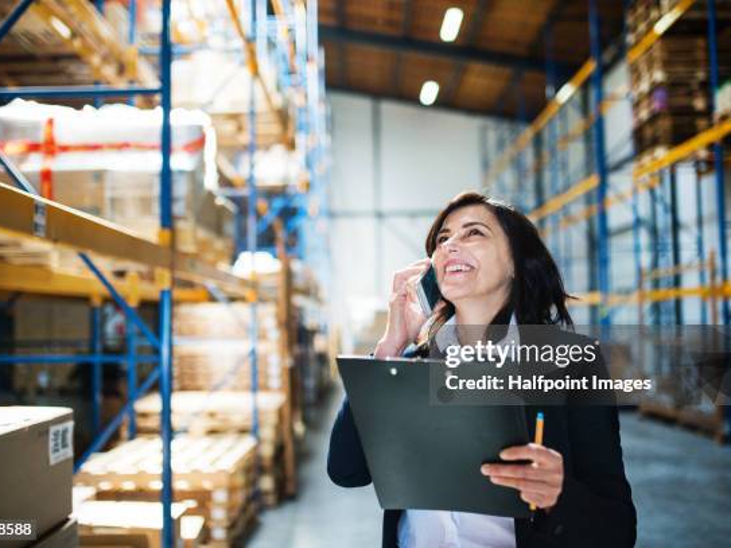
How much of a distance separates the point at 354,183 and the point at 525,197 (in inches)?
217

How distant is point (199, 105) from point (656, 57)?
6.83 meters

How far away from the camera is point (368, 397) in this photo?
58.5 inches

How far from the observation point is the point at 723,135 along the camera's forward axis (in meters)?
8.06

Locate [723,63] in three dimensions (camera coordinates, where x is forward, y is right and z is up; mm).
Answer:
(9377, 5077, 2978)

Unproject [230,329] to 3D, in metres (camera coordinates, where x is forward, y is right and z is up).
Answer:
(7.35, -1.51, -0.62)

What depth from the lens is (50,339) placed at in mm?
7728

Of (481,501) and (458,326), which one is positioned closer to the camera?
(481,501)

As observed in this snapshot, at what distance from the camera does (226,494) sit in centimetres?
447

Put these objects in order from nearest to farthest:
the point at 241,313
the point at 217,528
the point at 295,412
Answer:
the point at 217,528 → the point at 241,313 → the point at 295,412

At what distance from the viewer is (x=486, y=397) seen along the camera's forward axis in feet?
4.64

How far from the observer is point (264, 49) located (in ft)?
24.2

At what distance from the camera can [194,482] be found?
14.6 feet

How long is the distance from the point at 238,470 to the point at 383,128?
59.9 feet

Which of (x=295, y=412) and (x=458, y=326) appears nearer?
(x=458, y=326)

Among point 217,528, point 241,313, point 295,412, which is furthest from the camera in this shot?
point 295,412

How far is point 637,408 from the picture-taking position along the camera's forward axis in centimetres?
1216

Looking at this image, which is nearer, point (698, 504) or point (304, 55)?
point (698, 504)

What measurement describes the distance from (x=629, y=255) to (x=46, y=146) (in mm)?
14978

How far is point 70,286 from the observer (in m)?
4.88

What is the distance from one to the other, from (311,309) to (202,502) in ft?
36.5

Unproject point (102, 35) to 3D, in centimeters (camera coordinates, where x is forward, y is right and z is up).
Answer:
(493, -199, 180)

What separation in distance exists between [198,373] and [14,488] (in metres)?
5.10
